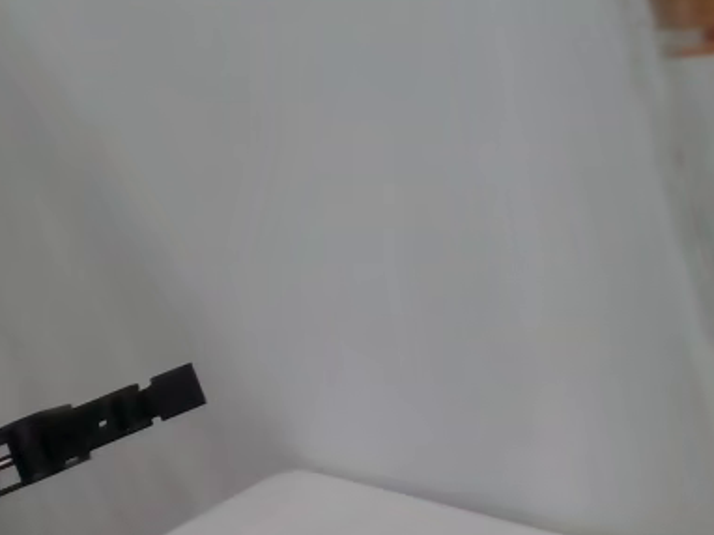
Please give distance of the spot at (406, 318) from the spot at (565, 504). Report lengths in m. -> It's about 0.147m.
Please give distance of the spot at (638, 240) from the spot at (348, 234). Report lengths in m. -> It's about 0.222m.
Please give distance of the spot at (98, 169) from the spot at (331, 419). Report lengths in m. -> It's about 0.300m.
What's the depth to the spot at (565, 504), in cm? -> Maybe 67.7cm.
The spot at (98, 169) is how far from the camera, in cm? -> Its depth is about 94.2cm.
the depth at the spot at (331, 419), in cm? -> It's about 82.7cm away.
